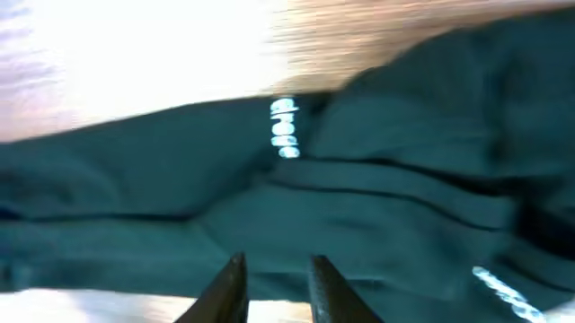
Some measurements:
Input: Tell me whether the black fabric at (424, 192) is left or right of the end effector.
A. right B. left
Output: A. right
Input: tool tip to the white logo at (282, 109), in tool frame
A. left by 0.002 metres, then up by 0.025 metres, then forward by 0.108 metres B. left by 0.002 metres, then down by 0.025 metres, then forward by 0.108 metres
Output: A. left by 0.002 metres, then up by 0.025 metres, then forward by 0.108 metres
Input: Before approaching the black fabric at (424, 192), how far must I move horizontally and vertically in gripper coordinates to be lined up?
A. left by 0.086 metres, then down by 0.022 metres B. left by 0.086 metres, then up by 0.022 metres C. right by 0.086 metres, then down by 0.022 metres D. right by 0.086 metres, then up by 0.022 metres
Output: C. right by 0.086 metres, then down by 0.022 metres
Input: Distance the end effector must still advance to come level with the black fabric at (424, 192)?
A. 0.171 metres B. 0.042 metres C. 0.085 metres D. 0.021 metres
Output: C. 0.085 metres
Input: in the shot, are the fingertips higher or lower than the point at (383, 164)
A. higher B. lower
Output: B. lower
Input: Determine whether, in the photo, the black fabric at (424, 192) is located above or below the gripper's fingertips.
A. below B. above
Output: B. above
